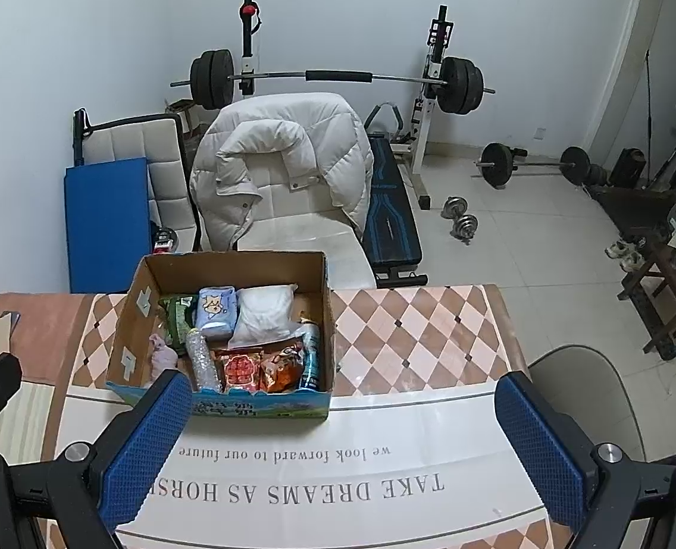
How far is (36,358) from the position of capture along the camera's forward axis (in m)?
0.541

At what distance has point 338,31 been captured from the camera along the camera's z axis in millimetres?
1716

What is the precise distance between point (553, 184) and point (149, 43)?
107.94 inches

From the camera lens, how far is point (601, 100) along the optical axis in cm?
201.1

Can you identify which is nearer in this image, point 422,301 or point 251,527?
point 251,527

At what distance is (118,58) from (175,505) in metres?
1.541

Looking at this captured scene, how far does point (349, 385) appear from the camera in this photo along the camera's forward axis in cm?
57.8

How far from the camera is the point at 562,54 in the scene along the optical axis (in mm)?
1777

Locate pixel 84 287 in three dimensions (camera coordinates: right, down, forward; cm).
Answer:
(-79.9, 4.4, 96.1)

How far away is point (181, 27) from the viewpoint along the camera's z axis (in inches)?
61.75

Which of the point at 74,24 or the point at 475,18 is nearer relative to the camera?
the point at 74,24

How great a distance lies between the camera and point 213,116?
73.41 inches

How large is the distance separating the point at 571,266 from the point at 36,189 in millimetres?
2421

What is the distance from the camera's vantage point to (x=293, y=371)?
0.543 m

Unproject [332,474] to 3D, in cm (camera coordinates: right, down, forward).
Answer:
(-0.8, 29.3, 48.1)

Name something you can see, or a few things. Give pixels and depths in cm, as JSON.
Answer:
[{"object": "open cardboard box", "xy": [131, 323], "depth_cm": 53.8}, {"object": "grey chair", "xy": [576, 389], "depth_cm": 50.5}, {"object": "white soft bag", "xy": [265, 306], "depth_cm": 59.3}, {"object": "blue tissue pack", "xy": [216, 306], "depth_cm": 61.5}]

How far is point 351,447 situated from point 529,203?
2.160m

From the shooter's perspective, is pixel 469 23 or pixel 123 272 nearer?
pixel 123 272
